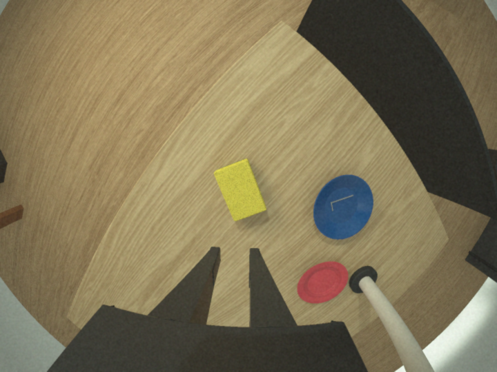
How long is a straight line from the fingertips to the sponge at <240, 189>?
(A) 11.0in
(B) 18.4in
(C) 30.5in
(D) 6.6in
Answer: A
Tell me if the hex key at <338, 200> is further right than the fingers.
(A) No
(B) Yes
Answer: B
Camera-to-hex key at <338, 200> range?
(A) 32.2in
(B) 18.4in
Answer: B
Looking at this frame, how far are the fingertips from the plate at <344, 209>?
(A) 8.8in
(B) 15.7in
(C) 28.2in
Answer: B
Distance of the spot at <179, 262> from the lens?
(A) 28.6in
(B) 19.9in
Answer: B
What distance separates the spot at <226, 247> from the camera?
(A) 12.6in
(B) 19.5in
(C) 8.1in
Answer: B
